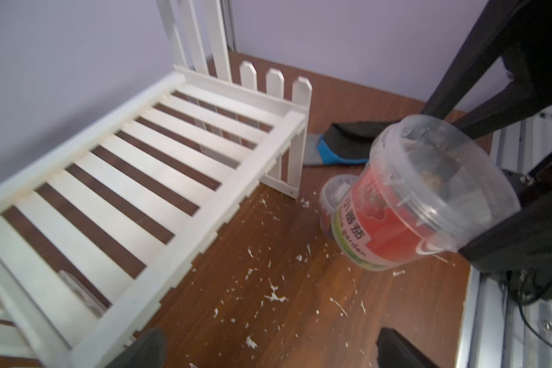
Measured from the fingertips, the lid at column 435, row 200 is 0.086 m away.
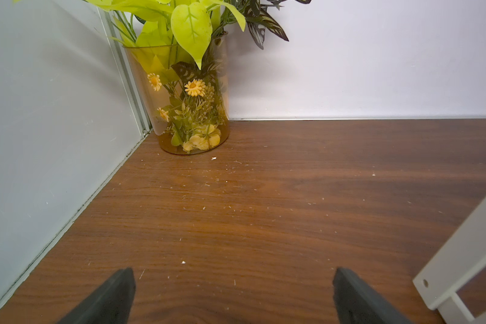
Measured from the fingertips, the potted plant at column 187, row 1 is 0.270 m away.
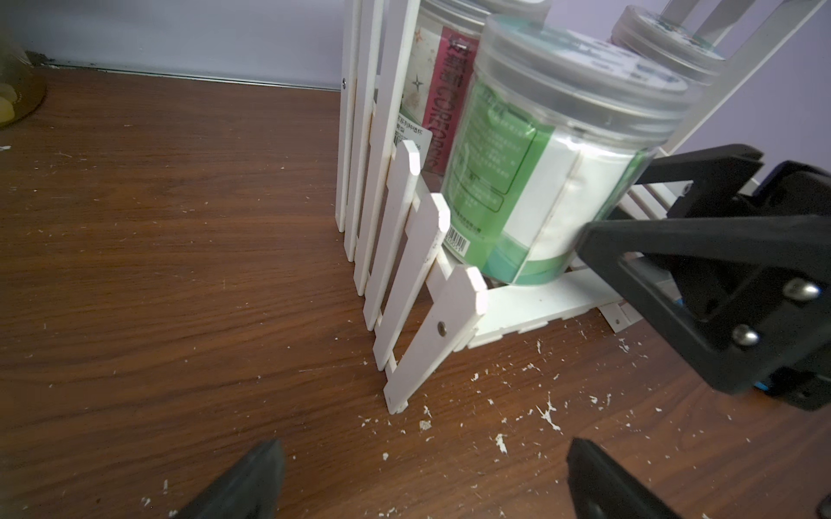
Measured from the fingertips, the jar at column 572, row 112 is 0.116 m away.
